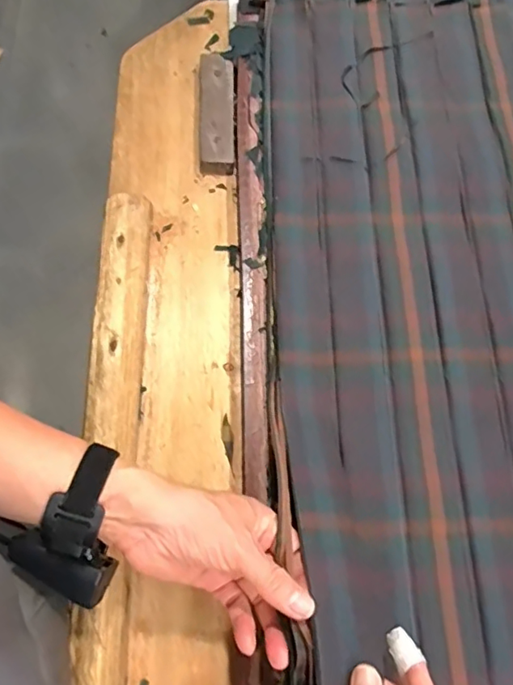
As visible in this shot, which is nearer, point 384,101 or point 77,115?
point 384,101

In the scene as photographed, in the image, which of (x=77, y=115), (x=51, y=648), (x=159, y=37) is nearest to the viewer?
(x=51, y=648)

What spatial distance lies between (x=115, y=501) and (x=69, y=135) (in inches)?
60.00

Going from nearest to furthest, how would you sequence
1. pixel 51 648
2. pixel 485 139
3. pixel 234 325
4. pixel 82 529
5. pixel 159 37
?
pixel 82 529
pixel 51 648
pixel 234 325
pixel 485 139
pixel 159 37

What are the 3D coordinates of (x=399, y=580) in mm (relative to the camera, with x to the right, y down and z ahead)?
(110, 183, 412)

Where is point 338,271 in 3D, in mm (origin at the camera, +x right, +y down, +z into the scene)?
(78, -67, 508)

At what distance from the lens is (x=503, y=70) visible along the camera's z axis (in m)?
0.607

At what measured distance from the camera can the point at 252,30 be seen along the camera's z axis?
625mm

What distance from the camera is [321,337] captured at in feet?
1.587

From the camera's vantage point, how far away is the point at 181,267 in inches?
21.24

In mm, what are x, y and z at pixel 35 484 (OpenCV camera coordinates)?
(-137, 88, 330)

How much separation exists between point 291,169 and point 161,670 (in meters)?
0.465

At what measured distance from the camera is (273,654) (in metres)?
0.360

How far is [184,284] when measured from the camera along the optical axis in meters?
0.534

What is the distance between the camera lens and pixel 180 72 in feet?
2.061

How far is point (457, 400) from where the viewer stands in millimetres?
468

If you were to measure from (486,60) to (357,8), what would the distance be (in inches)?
6.33

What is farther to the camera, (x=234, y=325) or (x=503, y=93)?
(x=503, y=93)

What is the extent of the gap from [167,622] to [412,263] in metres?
0.381

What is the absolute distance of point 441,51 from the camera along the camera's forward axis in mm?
607

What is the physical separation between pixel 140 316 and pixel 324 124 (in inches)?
11.07

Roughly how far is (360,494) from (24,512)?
0.252 meters
